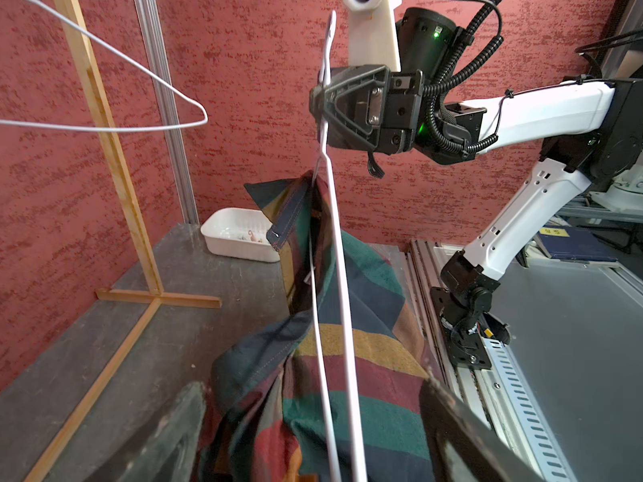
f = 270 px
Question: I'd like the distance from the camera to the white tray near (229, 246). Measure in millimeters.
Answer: about 710 millimeters

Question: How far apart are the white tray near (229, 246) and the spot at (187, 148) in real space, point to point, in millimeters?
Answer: about 331 millimeters

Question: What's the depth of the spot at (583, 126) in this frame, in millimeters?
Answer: about 371 millimeters

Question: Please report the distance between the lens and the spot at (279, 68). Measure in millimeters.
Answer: about 668 millimeters

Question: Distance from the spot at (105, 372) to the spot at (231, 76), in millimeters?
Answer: about 668 millimeters

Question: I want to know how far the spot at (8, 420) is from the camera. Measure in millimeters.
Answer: about 382 millimeters

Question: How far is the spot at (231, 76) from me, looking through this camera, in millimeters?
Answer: about 691 millimeters

